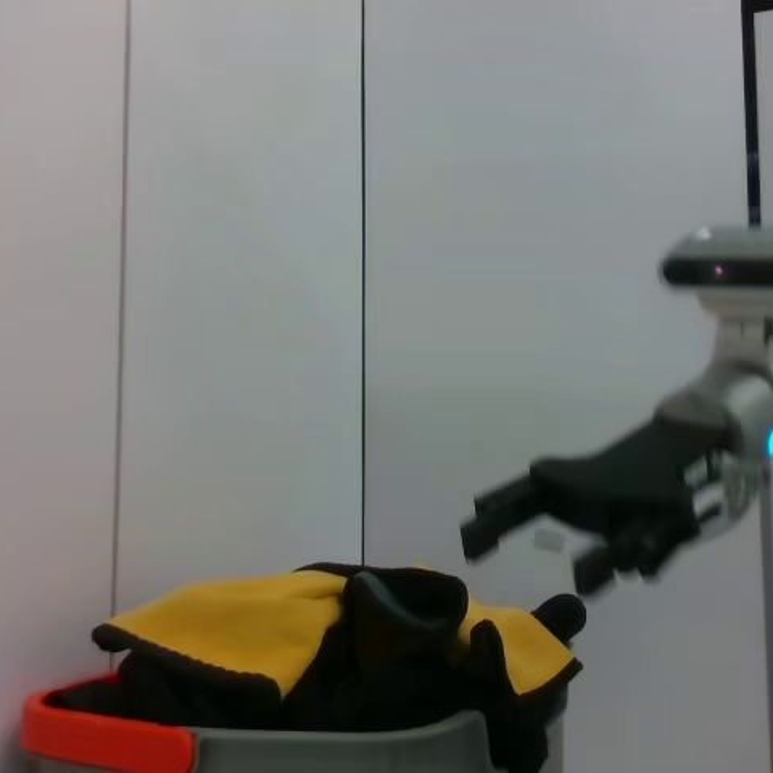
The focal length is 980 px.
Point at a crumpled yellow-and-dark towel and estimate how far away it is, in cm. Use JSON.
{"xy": [338, 649], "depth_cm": 57.3}
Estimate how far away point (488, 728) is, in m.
0.515
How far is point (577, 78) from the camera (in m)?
1.002
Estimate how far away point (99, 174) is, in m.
0.651
